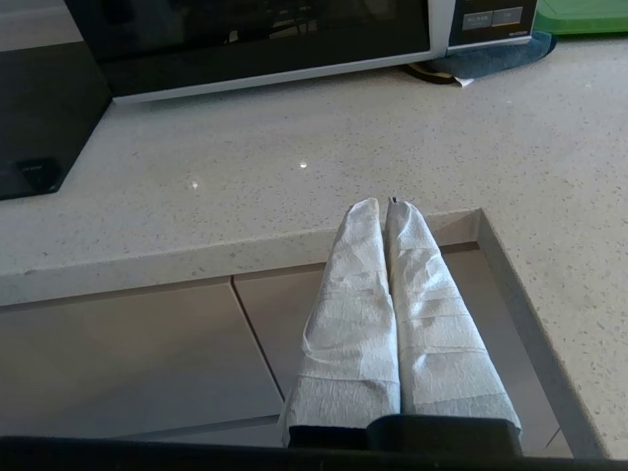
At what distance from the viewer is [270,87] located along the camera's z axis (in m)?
0.53

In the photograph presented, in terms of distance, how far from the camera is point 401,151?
0.40m

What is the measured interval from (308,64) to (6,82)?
48.6 cm

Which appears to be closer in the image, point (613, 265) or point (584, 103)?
point (613, 265)

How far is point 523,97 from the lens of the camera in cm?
44.4

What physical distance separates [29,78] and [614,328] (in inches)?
31.08

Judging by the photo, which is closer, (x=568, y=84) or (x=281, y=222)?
(x=281, y=222)

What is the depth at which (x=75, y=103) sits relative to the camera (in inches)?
22.22

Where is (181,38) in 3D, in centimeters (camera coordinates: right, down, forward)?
(-13.8, -20.6, 44.7)

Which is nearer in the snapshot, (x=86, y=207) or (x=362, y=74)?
(x=86, y=207)

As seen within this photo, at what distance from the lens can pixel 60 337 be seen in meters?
0.41

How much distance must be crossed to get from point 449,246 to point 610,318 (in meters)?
0.13

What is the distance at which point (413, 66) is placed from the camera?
1.639ft

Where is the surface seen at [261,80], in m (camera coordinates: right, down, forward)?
(-0.059, -0.176, 0.482)

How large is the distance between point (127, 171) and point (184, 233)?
0.422 feet

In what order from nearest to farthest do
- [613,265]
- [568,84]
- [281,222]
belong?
[613,265], [281,222], [568,84]

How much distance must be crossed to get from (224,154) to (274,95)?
0.12 meters

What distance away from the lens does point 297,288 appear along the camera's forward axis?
0.38 meters

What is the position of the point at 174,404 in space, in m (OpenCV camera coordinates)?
(-0.170, 0.208, 0.526)

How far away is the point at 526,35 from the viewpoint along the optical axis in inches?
18.25

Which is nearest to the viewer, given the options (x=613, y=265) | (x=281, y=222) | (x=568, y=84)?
(x=613, y=265)

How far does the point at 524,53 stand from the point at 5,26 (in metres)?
0.85

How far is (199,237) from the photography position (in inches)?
13.88
